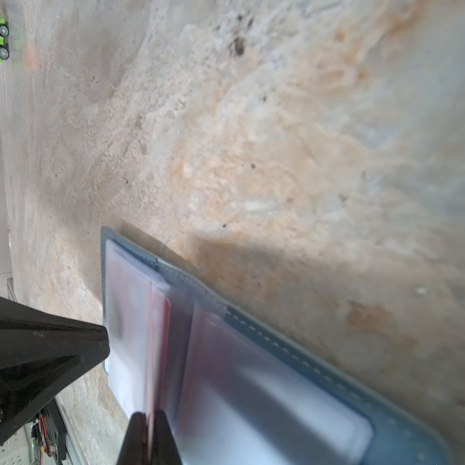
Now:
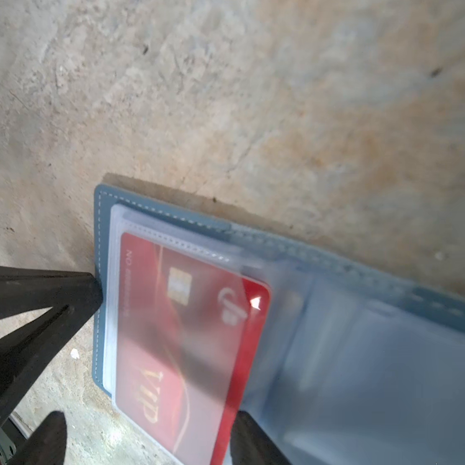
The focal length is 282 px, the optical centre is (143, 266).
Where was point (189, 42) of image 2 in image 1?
[142, 183]
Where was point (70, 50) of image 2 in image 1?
[99, 172]
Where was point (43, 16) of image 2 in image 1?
[89, 152]
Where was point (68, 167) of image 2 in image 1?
[95, 235]
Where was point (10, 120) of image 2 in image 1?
[73, 202]
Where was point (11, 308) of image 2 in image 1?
moved
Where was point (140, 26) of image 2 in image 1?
[124, 169]
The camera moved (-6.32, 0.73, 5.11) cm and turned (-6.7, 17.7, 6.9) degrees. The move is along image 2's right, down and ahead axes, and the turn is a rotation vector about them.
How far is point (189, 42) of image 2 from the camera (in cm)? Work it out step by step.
Match in image 1: (142, 183)
Lens distortion: small, but non-square pixels can throw off triangulation
Depth ≈ 8.2 cm
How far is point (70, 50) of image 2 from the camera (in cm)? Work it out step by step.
Match in image 1: (99, 172)
Lens distortion: small, but non-square pixels can throw off triangulation
Depth ≈ 11.0 cm
